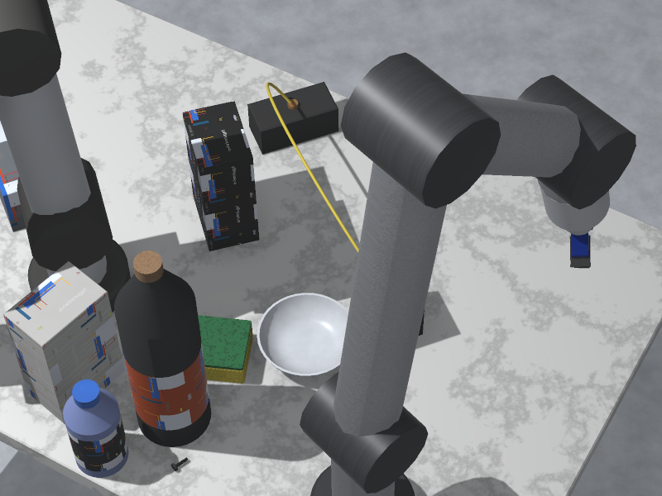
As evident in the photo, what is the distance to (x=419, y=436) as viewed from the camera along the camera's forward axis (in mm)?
1631

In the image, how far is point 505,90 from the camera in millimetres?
3306

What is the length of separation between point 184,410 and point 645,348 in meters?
0.572

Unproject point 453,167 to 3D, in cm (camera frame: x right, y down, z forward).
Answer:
(10.0, -6.6, 129.7)

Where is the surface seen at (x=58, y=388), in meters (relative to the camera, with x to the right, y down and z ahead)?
(-0.314, 0.162, 1.822)

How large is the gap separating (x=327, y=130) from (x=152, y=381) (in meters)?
0.532

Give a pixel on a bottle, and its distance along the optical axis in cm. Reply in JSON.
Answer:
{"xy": [95, 430], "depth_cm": 175.7}

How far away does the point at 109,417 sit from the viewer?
1.763m

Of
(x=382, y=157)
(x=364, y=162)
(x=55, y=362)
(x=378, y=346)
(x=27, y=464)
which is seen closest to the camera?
(x=382, y=157)

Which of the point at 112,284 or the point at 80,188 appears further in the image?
the point at 112,284

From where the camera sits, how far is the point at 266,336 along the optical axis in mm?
1933

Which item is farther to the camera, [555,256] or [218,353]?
[555,256]

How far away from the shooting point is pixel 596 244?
203.1 cm

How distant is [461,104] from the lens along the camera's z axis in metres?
1.289

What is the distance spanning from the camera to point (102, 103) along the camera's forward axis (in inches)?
85.92

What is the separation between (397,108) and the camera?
128.9 centimetres

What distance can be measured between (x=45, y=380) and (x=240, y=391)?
237 mm

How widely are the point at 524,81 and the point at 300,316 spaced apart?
1.496 meters
